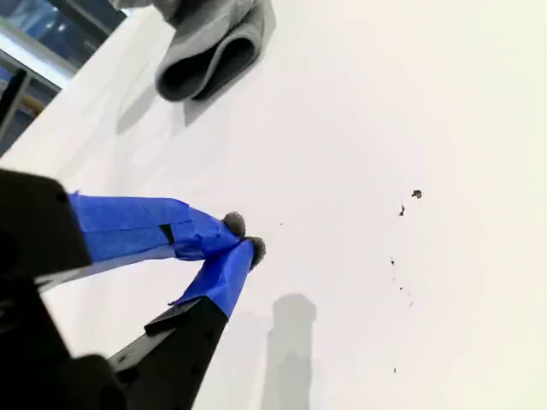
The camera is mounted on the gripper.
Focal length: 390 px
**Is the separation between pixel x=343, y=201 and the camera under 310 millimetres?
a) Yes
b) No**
a)

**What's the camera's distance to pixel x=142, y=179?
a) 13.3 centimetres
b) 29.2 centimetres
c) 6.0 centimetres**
b)

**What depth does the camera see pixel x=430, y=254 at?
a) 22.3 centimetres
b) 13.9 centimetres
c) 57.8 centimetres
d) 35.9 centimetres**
b)

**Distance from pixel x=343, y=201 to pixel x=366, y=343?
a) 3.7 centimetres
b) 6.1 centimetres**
b)

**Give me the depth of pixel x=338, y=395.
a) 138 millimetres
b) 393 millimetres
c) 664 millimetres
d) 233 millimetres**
a)

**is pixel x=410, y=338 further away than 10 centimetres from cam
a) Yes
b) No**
a)

